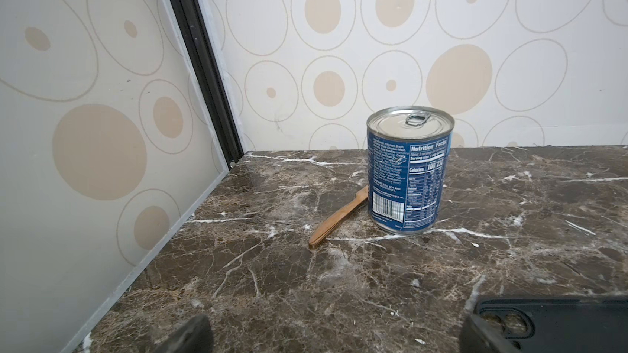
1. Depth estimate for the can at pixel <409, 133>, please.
235 mm
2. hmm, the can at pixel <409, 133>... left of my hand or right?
Right
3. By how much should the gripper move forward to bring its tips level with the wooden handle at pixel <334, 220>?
193 mm
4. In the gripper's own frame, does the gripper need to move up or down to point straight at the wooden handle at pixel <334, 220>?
Down
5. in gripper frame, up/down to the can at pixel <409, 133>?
24 mm up
